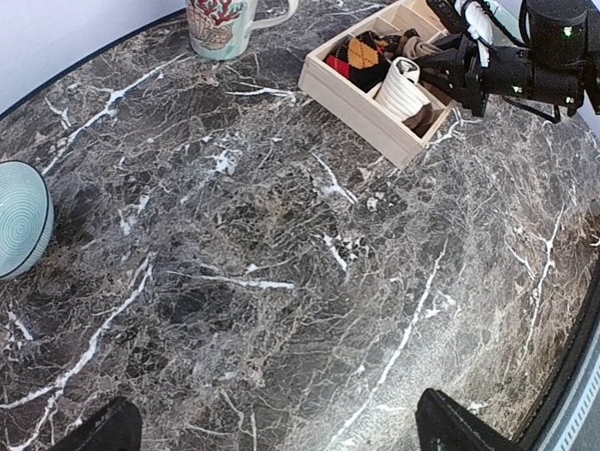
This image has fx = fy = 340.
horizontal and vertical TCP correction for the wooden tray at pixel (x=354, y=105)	Right: 0.09 m, up: 0.08 m.
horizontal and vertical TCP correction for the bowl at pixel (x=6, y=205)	Left: 0.27 m, up: 0.01 m.
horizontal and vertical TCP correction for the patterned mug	Left: 0.06 m, up: 0.17 m.
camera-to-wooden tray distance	0.35 m.
